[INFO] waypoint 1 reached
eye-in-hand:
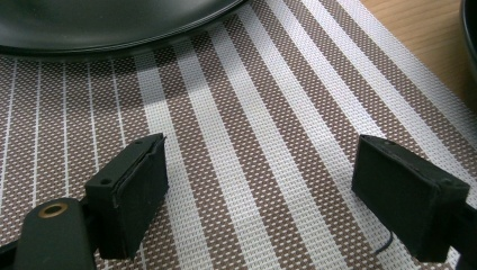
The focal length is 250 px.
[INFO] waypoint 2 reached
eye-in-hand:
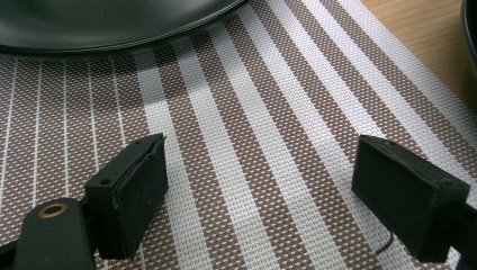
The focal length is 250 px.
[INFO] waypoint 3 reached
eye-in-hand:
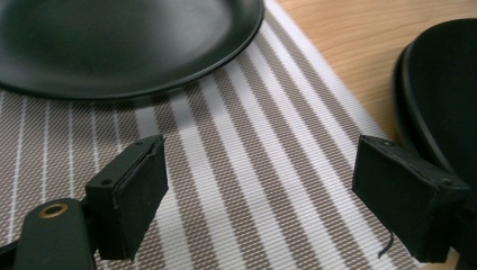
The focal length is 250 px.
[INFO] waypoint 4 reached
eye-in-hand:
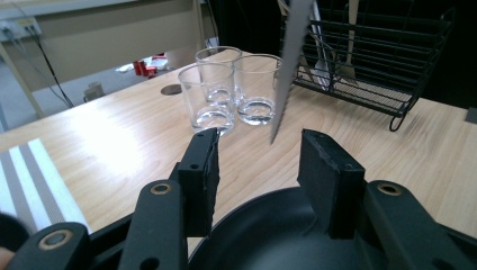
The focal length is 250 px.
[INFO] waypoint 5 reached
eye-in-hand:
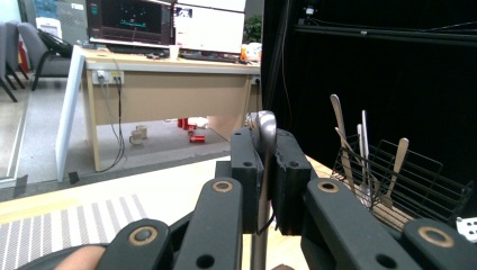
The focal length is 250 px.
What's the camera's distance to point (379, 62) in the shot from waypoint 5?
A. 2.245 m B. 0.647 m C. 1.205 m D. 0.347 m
C. 1.205 m
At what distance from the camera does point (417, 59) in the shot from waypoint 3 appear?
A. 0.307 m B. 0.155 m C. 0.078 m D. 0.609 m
B. 0.155 m
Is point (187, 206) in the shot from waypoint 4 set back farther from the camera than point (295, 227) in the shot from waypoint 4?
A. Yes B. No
B. No
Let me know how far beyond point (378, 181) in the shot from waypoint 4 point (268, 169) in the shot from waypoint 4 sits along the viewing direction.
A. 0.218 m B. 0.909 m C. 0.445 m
A. 0.218 m
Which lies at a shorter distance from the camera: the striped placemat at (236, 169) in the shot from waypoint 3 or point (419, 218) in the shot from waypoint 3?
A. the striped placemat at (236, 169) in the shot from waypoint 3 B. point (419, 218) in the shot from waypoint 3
B. point (419, 218) in the shot from waypoint 3
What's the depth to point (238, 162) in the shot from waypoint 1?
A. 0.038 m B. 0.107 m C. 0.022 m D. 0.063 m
B. 0.107 m
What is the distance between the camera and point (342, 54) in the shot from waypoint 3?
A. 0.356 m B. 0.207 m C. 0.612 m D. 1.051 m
B. 0.207 m
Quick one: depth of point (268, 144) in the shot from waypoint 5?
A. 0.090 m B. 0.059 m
A. 0.090 m
